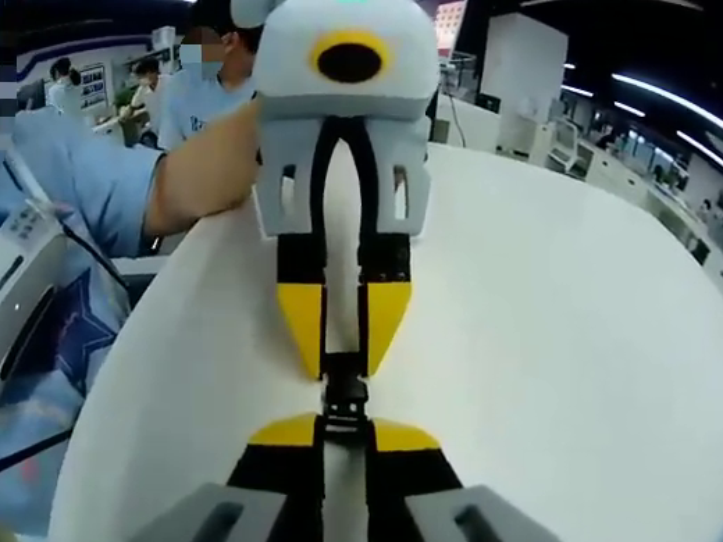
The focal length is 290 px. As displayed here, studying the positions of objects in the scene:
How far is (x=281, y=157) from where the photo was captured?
4.76 inches

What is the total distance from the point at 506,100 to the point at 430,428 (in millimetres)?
5505

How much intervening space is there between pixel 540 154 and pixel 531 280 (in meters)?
3.871

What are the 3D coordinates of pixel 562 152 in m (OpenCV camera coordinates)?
(2.338, -1.423, 2.618)

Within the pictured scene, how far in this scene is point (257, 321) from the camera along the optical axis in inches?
6.74

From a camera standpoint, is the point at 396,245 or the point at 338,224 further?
the point at 338,224

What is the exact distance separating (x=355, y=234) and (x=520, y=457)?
0.212 m

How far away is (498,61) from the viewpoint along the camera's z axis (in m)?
3.685

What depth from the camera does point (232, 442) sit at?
0.111 m

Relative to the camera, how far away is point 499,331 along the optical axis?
182 mm

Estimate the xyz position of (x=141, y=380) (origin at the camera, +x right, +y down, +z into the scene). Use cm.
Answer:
(-12.7, 6.1, 12.5)

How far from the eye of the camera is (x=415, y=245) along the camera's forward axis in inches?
9.89

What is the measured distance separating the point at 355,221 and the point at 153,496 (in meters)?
0.262

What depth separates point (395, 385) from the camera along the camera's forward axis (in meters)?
0.147

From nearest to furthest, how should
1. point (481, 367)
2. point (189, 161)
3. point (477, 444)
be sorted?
point (477, 444), point (481, 367), point (189, 161)

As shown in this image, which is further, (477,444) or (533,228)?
(533,228)

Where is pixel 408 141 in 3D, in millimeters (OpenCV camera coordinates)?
(22, -60, 124)

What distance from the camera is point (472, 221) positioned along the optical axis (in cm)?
30.3

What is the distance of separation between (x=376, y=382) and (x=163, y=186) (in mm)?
274

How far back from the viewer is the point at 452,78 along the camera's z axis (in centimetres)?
467.7

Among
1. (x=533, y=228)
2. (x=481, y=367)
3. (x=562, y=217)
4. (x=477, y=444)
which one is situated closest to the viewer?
(x=477, y=444)

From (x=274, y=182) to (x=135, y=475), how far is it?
0.160 m

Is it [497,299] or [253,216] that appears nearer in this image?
[497,299]
